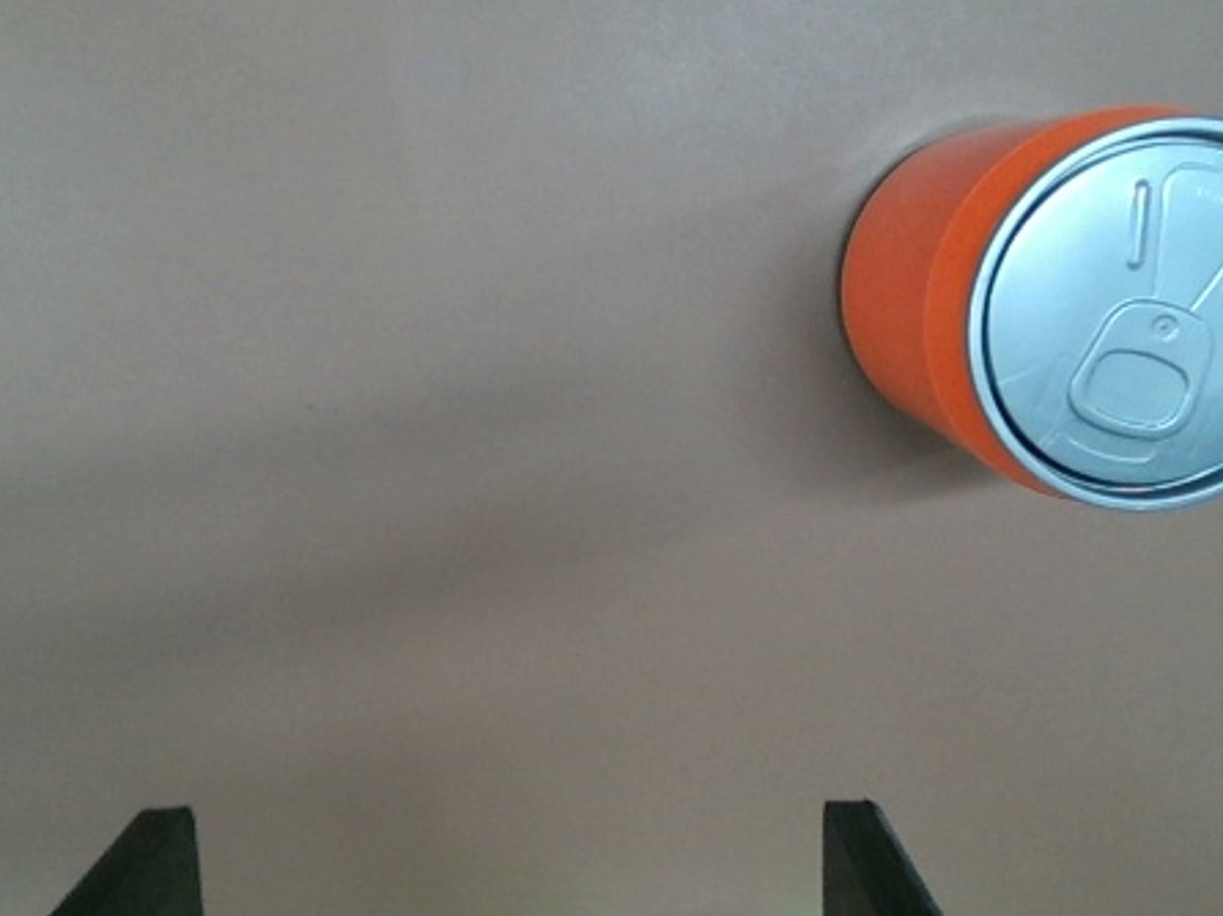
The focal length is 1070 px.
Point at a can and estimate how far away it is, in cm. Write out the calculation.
Position in the image: (1109, 297)
Opposite edges: (1060, 495), (1138, 107)
Span in the image = √((1138 − 1060)² + (495 − 107)²) = 396 px
True span ≈ 16.2 cm
Distance = focal length × true span ÷ span in the image = 1070 × 16.2 ÷ 396 = 43.8 cm
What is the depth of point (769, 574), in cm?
67.9
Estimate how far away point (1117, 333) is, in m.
0.439
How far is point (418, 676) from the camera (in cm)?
70.2
